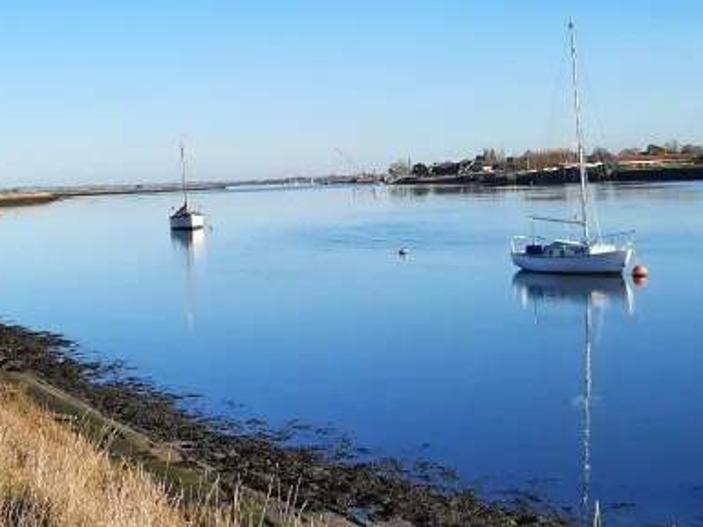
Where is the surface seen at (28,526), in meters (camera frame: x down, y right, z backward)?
(1.74, -2.14, -7.20)

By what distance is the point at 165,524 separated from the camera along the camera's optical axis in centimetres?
750

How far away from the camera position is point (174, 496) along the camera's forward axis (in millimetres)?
9910

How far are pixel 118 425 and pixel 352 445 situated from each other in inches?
124

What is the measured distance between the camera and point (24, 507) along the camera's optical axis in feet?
25.2

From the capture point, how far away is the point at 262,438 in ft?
50.2

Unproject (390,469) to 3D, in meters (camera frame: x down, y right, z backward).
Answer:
(2.53, 0.48, -13.46)

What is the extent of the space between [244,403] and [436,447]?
450 cm

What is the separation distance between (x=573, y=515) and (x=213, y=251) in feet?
145

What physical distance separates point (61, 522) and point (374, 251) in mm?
42824

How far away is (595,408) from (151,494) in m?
9.88

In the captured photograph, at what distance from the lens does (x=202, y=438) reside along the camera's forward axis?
15.0 metres

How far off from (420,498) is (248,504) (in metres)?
2.40

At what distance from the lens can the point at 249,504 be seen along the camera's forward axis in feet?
33.2

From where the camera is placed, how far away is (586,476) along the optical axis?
42.5 ft

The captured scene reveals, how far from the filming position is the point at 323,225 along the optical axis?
77.5m

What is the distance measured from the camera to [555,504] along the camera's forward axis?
11.9m

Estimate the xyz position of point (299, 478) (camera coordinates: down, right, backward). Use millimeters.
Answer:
(2376, -581, -12094)
